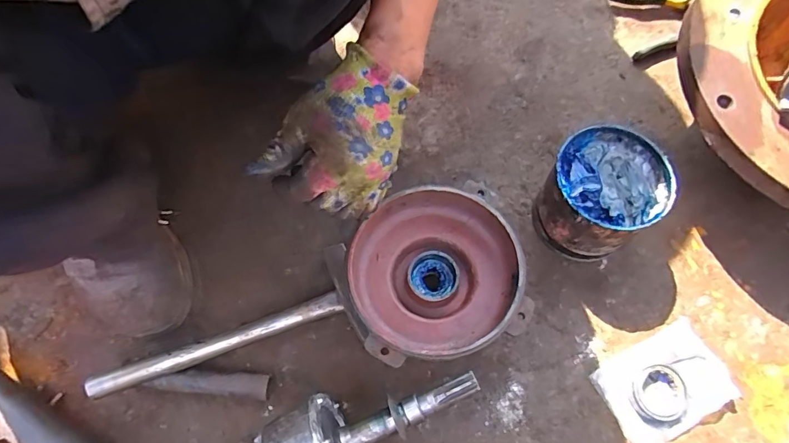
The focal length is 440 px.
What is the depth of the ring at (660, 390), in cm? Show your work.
Endpoints: (660, 364), (661, 422)
Real span ≈ 6.2 cm
Apparent span = √((661 - 660)² + (422 - 364)²) = 58 px
Depth = focal length × real span / apparent span = 440 × 6.2 / 58 = 47.0 cm
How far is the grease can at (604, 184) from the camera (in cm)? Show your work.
Endpoints: (536, 196), (676, 195)
Real span ≈ 15.9 cm
Apparent span = √((676 - 536)² + (196 - 195)²) = 140 px
Depth = focal length × real span / apparent span = 440 × 15.9 / 140 = 50.0 cm
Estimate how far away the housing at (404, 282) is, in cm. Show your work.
Endpoints: (346, 314), (516, 235)
Real span ≈ 19.7 cm
Apparent span = √((516 - 346)² + (314 - 235)²) = 187 px
Depth = focal length × real span / apparent span = 440 × 19.7 / 187 = 46.4 cm
